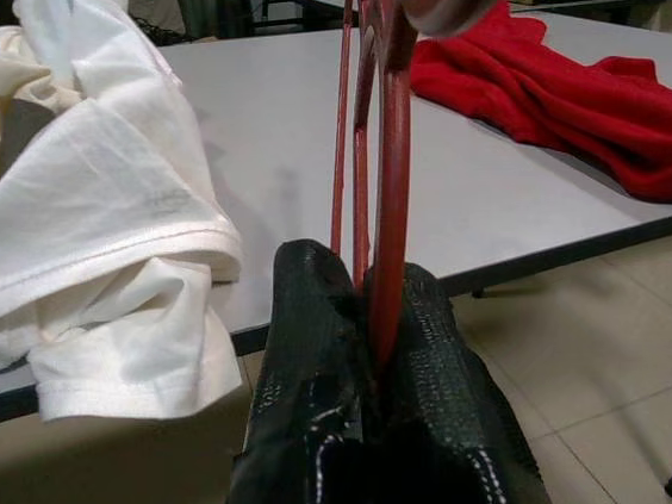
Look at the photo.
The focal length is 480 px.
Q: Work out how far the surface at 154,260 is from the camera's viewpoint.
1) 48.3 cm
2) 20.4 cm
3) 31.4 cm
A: 2
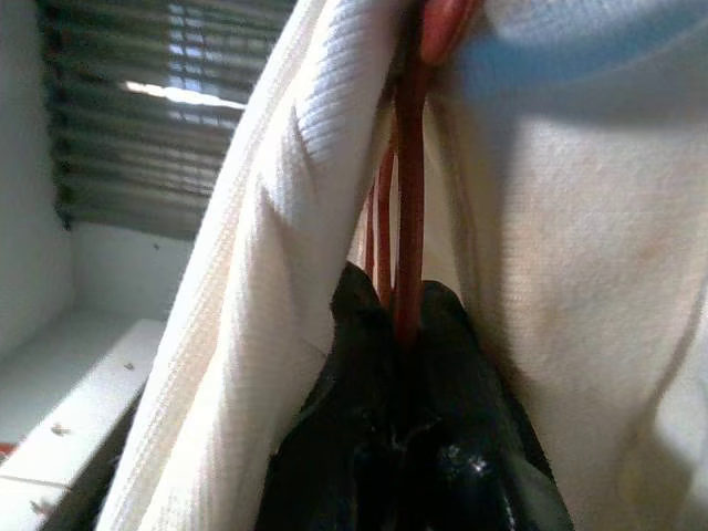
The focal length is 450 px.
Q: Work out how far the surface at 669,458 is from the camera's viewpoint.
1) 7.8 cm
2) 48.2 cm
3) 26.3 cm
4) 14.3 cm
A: 1
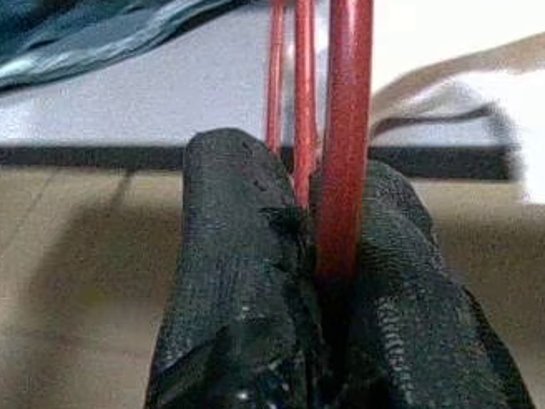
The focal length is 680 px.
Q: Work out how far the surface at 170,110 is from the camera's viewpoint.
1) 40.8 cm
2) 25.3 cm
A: 2
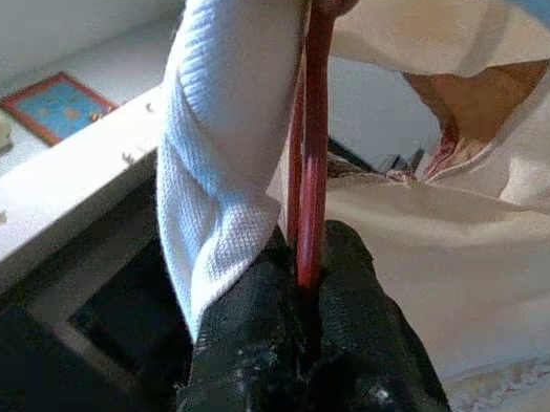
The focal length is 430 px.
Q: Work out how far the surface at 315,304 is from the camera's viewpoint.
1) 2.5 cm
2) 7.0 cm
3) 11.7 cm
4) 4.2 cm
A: 2
